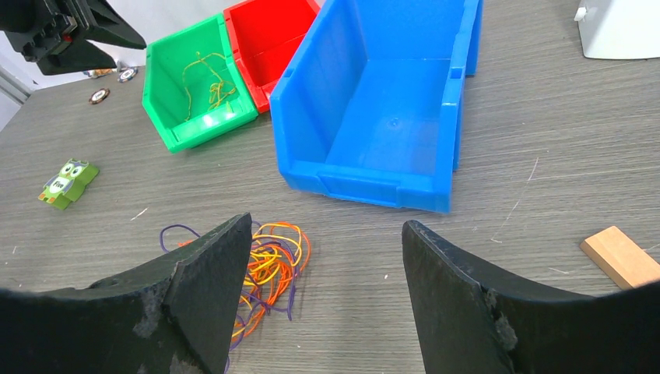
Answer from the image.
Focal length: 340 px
If this photo were printed mirror-reversed across a two-page spread, which page would the small tan block at (612, 251) be on, left or right? left
Suppose the right side of the image were blacked out. Would the small tan block at (612, 251) be hidden? yes
